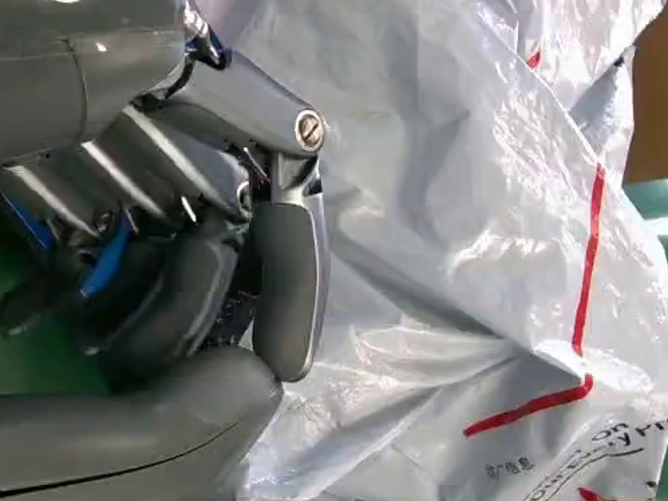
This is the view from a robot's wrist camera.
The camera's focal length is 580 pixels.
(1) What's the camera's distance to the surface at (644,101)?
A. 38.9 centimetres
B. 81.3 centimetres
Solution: A.
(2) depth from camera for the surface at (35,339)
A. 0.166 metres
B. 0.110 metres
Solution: A.
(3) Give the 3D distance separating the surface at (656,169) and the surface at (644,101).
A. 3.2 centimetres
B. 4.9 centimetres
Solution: B.
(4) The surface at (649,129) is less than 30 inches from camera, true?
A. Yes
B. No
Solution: A.
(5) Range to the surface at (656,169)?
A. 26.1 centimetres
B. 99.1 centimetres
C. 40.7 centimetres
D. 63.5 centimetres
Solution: C.
